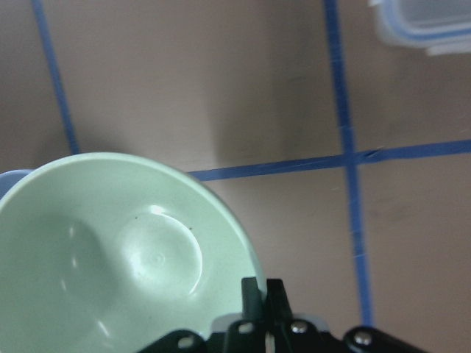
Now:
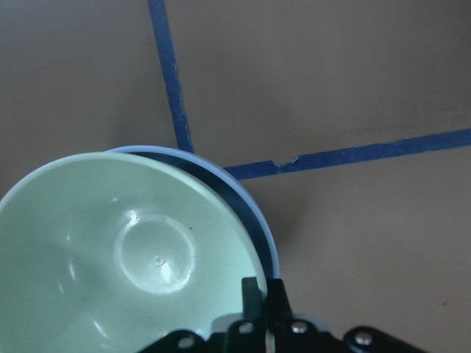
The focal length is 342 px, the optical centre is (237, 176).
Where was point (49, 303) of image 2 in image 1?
out of view
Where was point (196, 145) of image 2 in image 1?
hidden
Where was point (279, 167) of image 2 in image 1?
hidden
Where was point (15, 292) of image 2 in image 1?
out of view
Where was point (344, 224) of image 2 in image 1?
hidden
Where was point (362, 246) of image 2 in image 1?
hidden
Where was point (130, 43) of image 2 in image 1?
[41, 95]
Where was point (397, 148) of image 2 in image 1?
[212, 174]
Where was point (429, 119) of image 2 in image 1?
[231, 155]
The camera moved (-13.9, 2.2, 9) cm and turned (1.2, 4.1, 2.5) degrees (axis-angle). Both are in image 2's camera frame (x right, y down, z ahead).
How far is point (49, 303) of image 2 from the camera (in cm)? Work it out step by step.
In image 1: out of view, so can't triangulate
Depth by eye ≈ 18.4 cm
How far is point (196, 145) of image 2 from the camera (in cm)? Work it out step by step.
In image 1: hidden, so can't triangulate
Depth by eye ≈ 22.1 cm
